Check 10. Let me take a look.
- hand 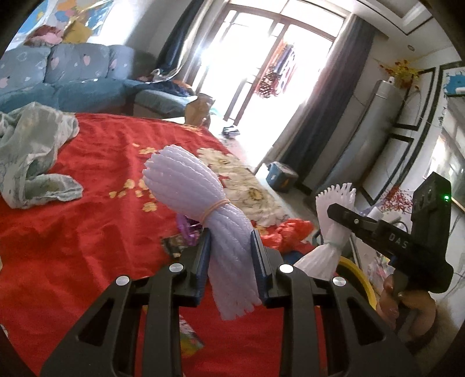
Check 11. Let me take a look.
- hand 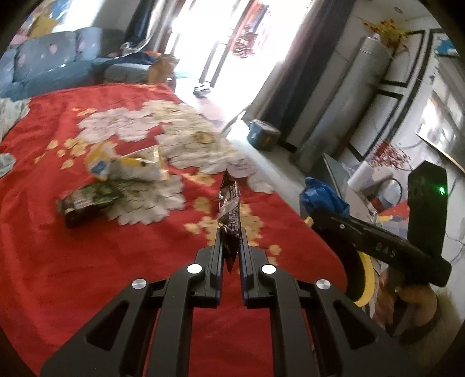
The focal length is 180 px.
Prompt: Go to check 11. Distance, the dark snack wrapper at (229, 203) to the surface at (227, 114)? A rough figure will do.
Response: Roughly 1.0 m.

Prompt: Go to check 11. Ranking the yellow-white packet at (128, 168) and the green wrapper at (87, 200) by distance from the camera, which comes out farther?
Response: The yellow-white packet.

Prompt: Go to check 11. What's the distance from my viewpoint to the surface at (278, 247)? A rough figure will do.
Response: Roughly 0.2 m.

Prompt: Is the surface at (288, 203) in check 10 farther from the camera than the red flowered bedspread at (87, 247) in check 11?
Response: Yes.

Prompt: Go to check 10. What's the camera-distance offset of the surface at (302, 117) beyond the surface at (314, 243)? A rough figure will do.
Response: Roughly 0.5 m.

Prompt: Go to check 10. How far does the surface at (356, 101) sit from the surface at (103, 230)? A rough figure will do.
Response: Roughly 2.3 m.

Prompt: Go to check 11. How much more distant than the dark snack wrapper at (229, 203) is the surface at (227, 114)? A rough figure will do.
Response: Roughly 0.9 m.

